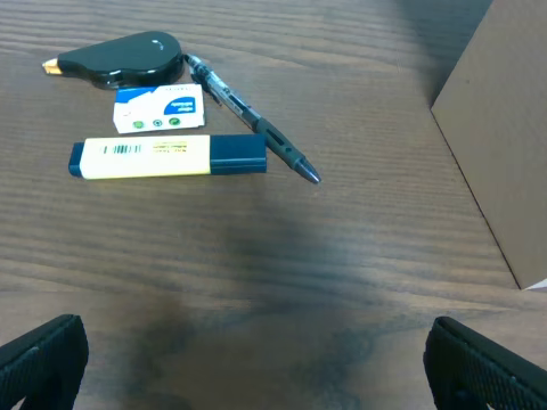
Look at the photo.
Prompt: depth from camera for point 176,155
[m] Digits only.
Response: 0.213

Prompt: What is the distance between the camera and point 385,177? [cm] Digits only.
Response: 23.4

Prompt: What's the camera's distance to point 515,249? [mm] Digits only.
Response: 203

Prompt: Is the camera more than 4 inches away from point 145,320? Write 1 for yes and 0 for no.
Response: 1

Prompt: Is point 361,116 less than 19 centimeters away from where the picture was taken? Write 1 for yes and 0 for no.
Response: 0

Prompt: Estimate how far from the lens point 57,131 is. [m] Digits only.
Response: 0.234

